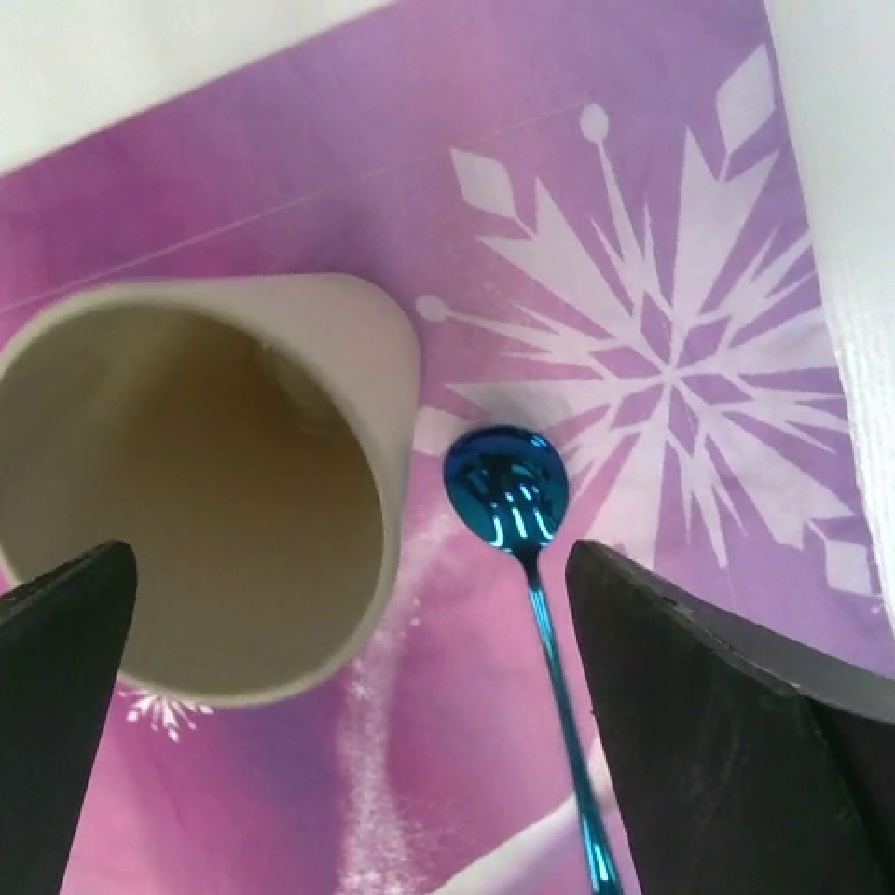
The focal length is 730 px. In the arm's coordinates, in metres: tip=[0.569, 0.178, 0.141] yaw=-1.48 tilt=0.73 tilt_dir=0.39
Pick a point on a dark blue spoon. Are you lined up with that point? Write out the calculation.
Dark blue spoon: at (502, 474)
Going straight down, the gripper lands at: (434, 458)
Error right in the image ≈ 0.025 m
Error up in the image ≈ 0.000 m
Image right, in the arm's axes = (cos(yaw), sin(yaw)) = (cos(-1.48), sin(-1.48)) = (0.091, -0.996)
Image up, in the arm's axes = (-sin(yaw), cos(yaw)) = (0.996, 0.091)
Move = error right × image right + error up × image up = 0.025 × (0.091, -0.996) + 0.000 × (0.996, 0.091) = (0.002, -0.025) m
New position = tip + move = (0.569, 0.178) + (0.002, -0.025) = (0.571, 0.153) m
Distance to move = √(0.002² + (-0.025)²) = 0.025 m
Lined up (within 0.02 m)? 0.025 ≥ 0.02, so no
